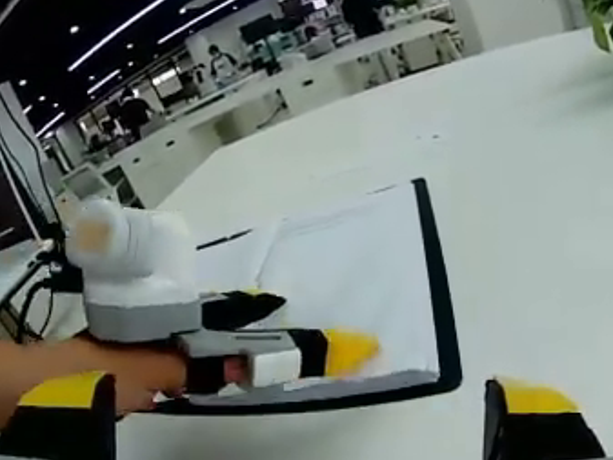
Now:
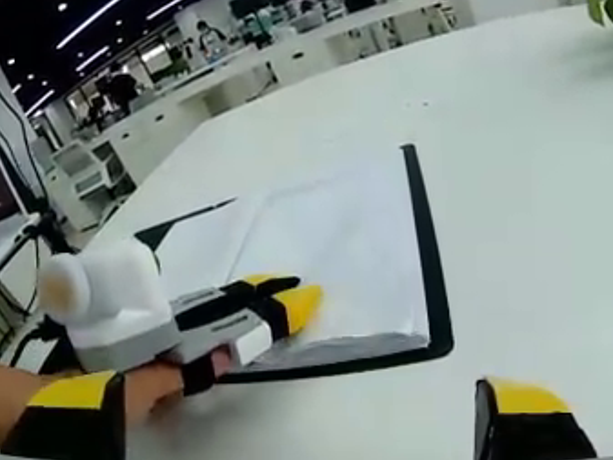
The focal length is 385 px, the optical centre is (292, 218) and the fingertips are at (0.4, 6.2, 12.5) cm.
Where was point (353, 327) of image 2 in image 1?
[367, 366]
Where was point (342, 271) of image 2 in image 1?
[355, 308]
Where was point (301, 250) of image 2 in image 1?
[315, 285]
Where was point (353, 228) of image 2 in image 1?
[366, 263]
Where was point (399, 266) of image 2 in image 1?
[410, 301]
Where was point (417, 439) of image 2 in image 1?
out of view
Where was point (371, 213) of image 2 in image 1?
[383, 248]
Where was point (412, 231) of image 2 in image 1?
[422, 266]
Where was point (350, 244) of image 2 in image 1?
[362, 280]
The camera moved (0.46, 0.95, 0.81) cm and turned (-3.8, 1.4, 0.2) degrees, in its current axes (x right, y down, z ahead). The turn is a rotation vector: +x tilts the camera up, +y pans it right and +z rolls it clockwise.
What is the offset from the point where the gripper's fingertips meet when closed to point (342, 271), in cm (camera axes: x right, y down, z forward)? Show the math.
In image 1: (355, 308)
Lens distortion: small
Corrected for the turn = (355, 308) rotated by (3.8, -1.4, -0.2) degrees = (345, 281)
Shift in y = 281 - 271 = 10 px
Pixels from centre = 281 - 218 = 63 px
Depth = (focal length * move down - pixels from centre * move ahead) / shift = (385 * 0.95 - 63 * 0.81) / 10 = (365.75 - 51.03) / 10 = 314.72 / 10 = 31.5 cm
Right of the camera = (x - centre x) * depth / focal length = (342 - 292) * 31.5 / 385 = 4.1 cm
Down from the camera = (y - centre y) * depth / focal length = (271 - 218) * 31.5 / 385 = 4.3 cm
Offset = (right, down, depth) - fingertips = (4.1, 4.3, 31.5) - (0.4, 6.2, 12.5) = (3.7, -1.9, 19.0) cm
Between the fingers? no
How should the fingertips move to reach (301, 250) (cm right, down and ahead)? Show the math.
In image 1: (315, 285)
Lens distortion: small
Corrected for the turn = (315, 285) rotated by (3.8, -1.4, -0.2) degrees = (306, 259)
Shift in y = 259 - 250 = 9 px, too small to triangulate
Depth by eye ≈ 36.3 cm
Right of the camera = (x - centre x) * depth / focal length = (301 - 292) * 36.3 / 385 = 0.8 cm
Down from the camera = (y - centre y) * depth / focal length = (250 - 218) * 36.3 / 385 = 3.0 cm
Offset = (right, down, depth) - fingertips = (0.8, 3.0, 36.3) - (0.4, 6.2, 12.5) = (0.4, -3.2, 23.8) cm
Between the fingers? no
